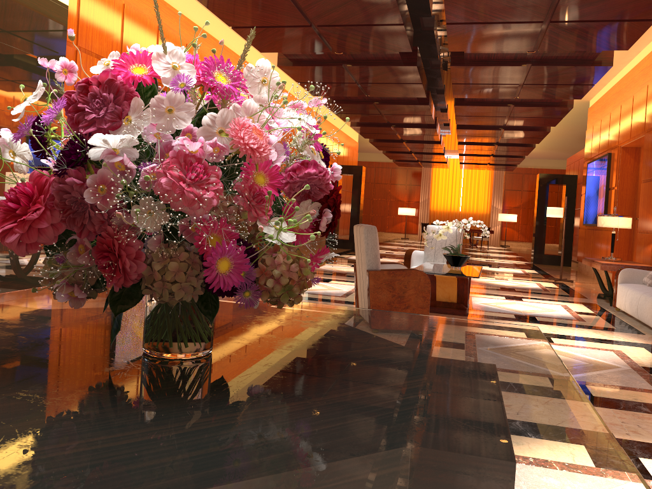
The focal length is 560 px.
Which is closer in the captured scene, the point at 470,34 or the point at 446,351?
the point at 446,351

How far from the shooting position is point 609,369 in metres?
4.28

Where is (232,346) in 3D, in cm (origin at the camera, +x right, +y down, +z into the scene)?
(-21, 27, 125)

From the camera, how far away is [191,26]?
28.1ft

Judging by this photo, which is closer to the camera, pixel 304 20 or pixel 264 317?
pixel 264 317

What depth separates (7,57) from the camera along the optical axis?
514 cm

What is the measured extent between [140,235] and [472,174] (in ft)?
89.0

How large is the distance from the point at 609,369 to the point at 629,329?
2.13 m

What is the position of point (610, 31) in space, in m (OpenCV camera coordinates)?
(3.19, -2.14, 6.33)

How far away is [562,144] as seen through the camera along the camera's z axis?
70.2 feet

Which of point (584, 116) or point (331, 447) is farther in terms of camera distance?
point (584, 116)

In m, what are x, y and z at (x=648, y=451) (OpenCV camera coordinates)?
(1.56, 1.11, 2.73)

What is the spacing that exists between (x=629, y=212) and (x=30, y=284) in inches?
393

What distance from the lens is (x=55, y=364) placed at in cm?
103

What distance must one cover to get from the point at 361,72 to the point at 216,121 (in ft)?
26.9

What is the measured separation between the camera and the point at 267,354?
3.92ft

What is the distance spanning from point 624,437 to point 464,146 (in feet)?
47.6

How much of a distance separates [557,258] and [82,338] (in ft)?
51.7

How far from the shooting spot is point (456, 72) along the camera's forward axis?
8.52m

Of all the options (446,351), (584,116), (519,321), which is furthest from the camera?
(584,116)

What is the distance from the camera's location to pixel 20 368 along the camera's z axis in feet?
3.24

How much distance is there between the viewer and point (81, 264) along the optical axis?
40.7 inches

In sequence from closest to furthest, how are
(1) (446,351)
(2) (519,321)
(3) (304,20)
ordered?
1. (1) (446,351)
2. (2) (519,321)
3. (3) (304,20)
